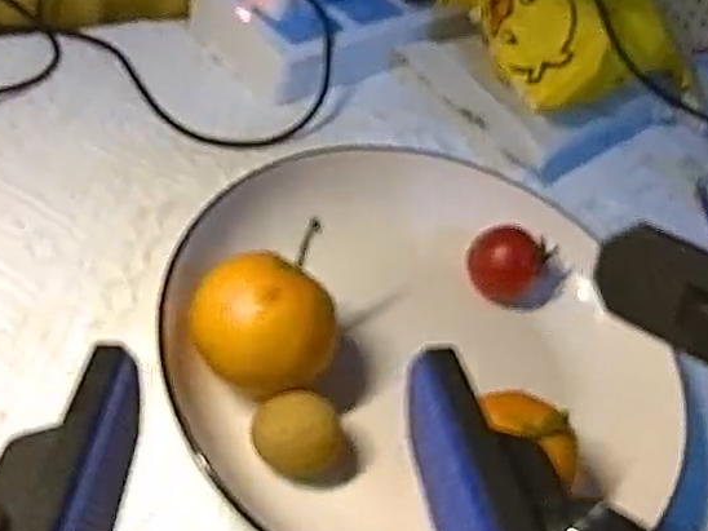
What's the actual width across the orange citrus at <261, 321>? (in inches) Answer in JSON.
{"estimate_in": 1.7}
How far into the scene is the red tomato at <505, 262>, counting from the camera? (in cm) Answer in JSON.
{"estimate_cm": 27.4}
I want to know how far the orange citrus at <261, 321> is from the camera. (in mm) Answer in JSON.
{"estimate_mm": 213}
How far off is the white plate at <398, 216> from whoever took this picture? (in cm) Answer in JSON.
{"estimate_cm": 29.8}
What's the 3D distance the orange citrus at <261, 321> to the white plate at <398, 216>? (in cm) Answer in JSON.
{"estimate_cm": 10.3}
